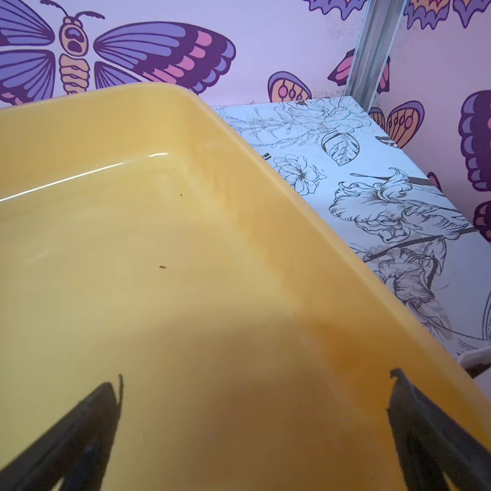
**How far does the yellow tray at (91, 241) sit to either side of the jaws, in inches?**
5.1 to the left

**Going 12 inches along the direction the fingers point: short of the yellow tray still? Answer yes or no.**
No

